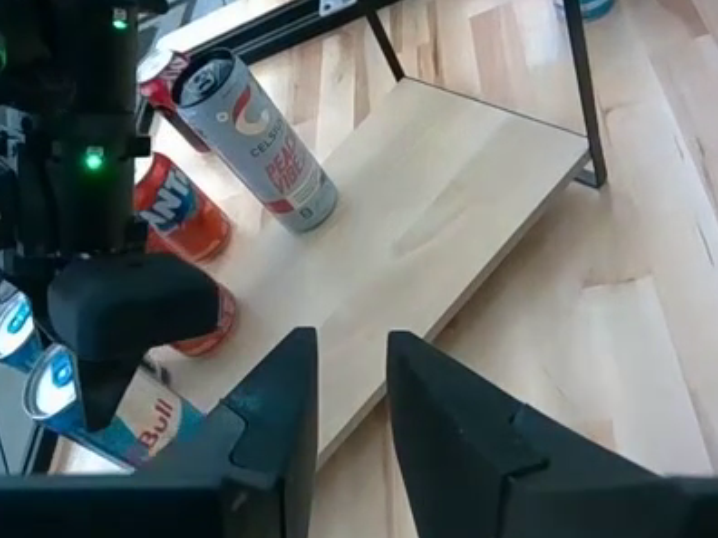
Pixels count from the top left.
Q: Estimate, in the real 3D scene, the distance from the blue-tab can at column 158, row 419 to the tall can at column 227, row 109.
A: 204 mm
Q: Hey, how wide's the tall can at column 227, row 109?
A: 53 mm
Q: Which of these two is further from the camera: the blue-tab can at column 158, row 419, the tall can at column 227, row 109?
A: The tall can
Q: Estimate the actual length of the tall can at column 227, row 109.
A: 161 mm
